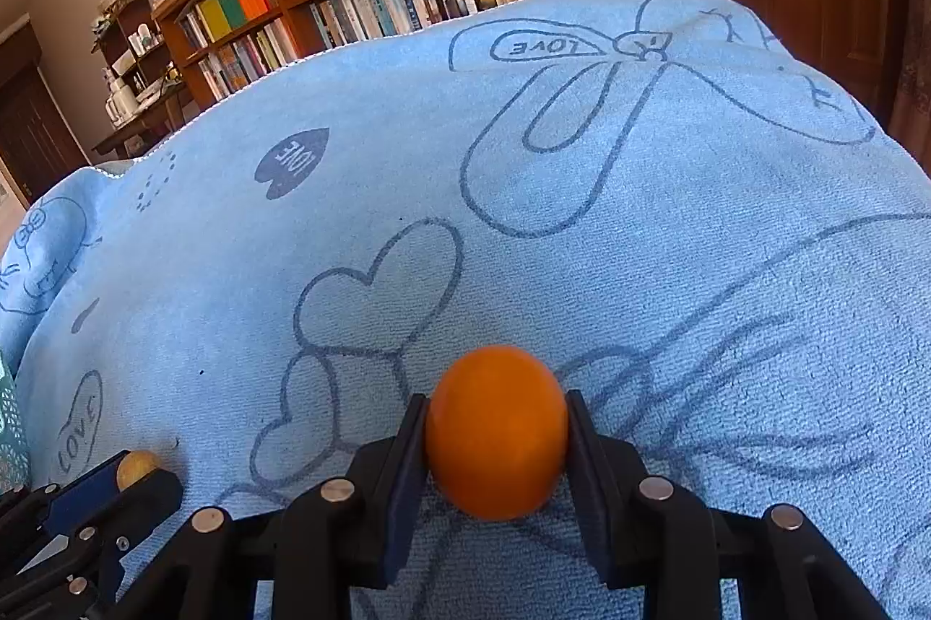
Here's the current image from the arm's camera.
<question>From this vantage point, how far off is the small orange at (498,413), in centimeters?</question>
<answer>The small orange at (498,413) sits about 9.6 cm away.</answer>
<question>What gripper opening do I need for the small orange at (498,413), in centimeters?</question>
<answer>About 3.3 cm.</answer>
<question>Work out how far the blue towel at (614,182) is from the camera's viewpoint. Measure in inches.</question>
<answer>The depth is 6.9 in.</answer>
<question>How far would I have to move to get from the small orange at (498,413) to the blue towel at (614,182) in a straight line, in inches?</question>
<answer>My estimate is 4.6 in.</answer>
